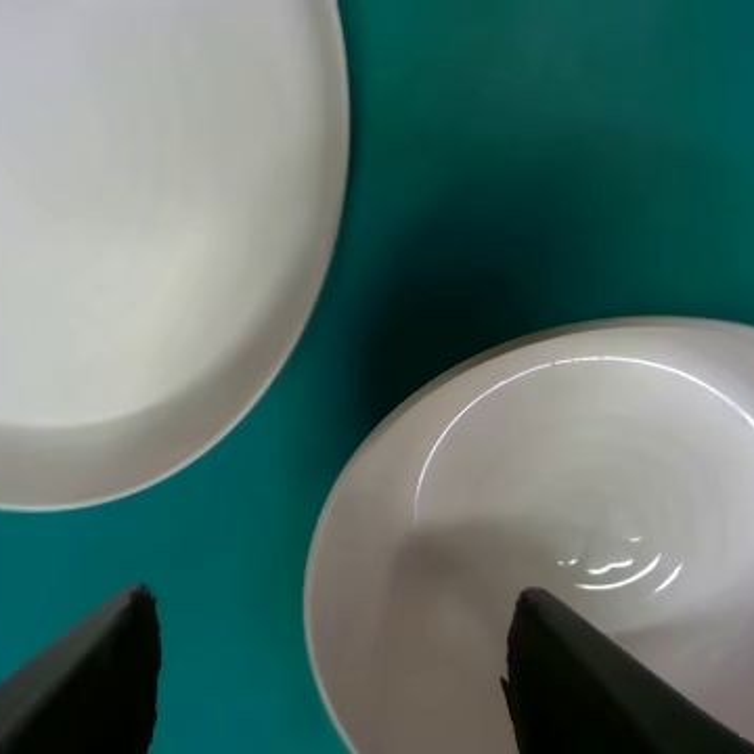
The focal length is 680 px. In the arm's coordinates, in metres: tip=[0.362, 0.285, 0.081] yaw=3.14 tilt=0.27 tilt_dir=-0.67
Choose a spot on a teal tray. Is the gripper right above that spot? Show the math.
Teal tray: pixel (711, 158)
Where the gripper would land: (393, 450)
Gap right in the image ≈ 0.064 m
Gap up in the image ≈ 0.065 m
Image right, in the arm's axes = (cos(yaw), sin(yaw)) = (cos(3.14), sin(3.14)) = (-1.000, 0.002)
Image up, in the arm's axes = (-sin(yaw), cos(yaw)) = (-0.002, -1.000)
Move = gap right × image right + gap up × image up = 0.064 × (-1.000, 0.002) + 0.065 × (-0.002, -1.000) = (-0.064, -0.065) m
Goal = tip + move = (0.362, 0.285) + (-0.064, -0.065) = (0.298, 0.220) m
Distance to move = √((-0.064)² + (-0.065)²) = 0.091 m
Lined up (within 0.02 m)? 0.091 ≥ 0.02, so no
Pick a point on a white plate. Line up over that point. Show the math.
White plate: pixel (5, 189)
Where the gripper would land: (393, 450)
Gap right in the image ≈ -0.105 m
Gap up in the image ≈ 0.059 m
Image right, in the arm's axes = (cos(yaw), sin(yaw)) = (cos(3.14), sin(3.14)) = (-1.000, 0.002)
Image up, in the arm's axes = (-sin(yaw), cos(yaw)) = (-0.002, -1.000)
Move = gap right × image right + gap up × image up = -0.105 × (-1.000, 0.002) + 0.059 × (-0.002, -1.000) = (0.105, -0.059) m
Goal = tip + move = (0.362, 0.285) + (0.105, -0.059) = (0.467, 0.226) m
Distance to move = √(0.105² + (-0.059)²) = 0.120 m
Lined up to begin with (within 0.02 m)? 0.120 ≥ 0.02, so no
